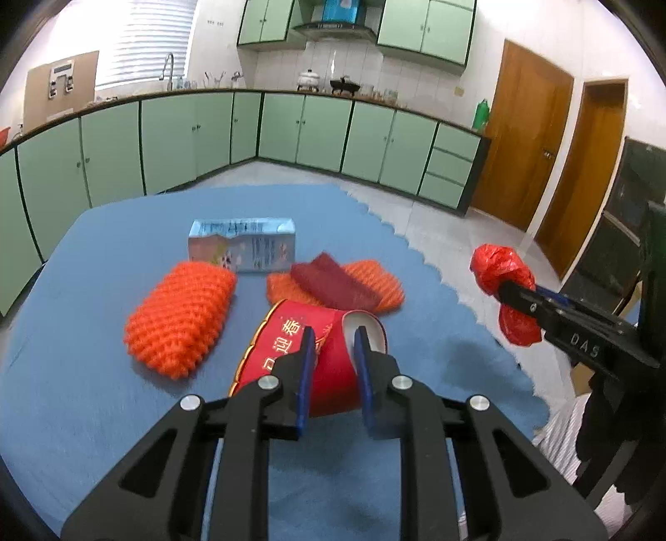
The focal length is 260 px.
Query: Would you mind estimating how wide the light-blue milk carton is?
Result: 5.9 centimeters
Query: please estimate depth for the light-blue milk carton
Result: 25.6 centimeters
